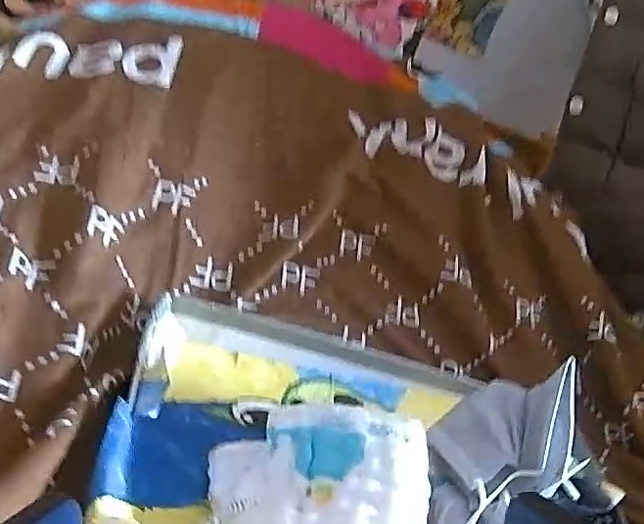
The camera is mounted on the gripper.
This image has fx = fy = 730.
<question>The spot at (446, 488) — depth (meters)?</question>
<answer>0.414 meters from the camera.</answer>
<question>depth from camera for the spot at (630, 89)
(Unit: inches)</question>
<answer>35.0 inches.</answer>
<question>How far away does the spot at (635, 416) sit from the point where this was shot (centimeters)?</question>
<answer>I'd estimate 61.0 centimeters.</answer>
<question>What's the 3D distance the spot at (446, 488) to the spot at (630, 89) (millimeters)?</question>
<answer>About 685 millimeters.</answer>
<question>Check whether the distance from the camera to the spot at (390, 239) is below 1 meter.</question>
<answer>Yes.</answer>
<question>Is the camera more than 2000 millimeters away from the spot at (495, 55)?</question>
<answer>No.</answer>
